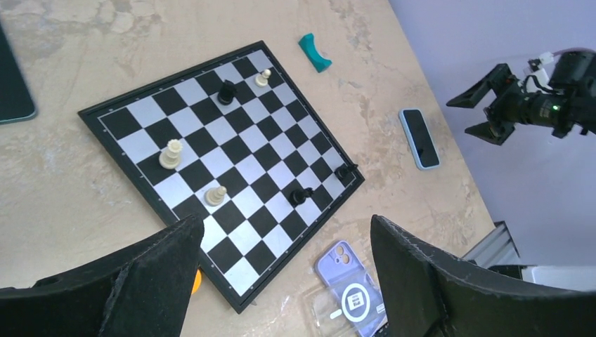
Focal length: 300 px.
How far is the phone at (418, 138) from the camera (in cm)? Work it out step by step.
True size ≈ 14.9 cm
Edges: (408, 109), (429, 167)
Size in the image = √((429 − 408)² + (167 − 109)²) = 62 px
Distance from the camera = focal length × true size / size in the image = 300 × 14.9 / 62 = 72.1 cm
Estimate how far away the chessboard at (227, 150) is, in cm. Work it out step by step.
True size ≈ 31.3 cm
Edges: (169, 76), (303, 246)
Size in the image = √((303 − 169)² + (246 − 76)²) = 216 px
Distance from the camera = focal length × true size / size in the image = 300 × 31.3 / 216 = 43.5 cm
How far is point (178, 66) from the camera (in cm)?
46.2
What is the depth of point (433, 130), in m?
0.77
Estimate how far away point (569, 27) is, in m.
0.60
